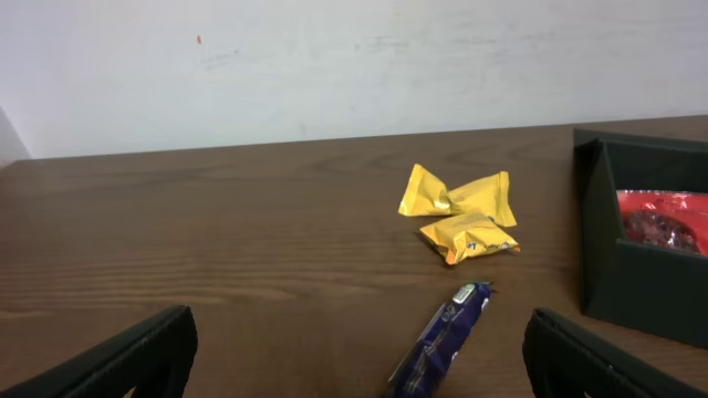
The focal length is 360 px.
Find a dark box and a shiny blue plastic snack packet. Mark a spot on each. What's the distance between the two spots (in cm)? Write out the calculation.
Dark box: pixel (645, 281), depth: about 24.0 cm
Shiny blue plastic snack packet: pixel (418, 375), depth: about 21.5 cm
Offset in the image plane: about 16.6 cm
Depth offset = 24.0 - 21.5 = 2.5 cm
Total distance = sqrt(offset in the image plane^2 + depth offset^2) = sqrt(16.6^2 + 2.5^2) = 16.8 cm
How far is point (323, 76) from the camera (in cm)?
56.0
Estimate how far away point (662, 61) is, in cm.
56.3
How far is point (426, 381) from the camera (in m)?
0.216
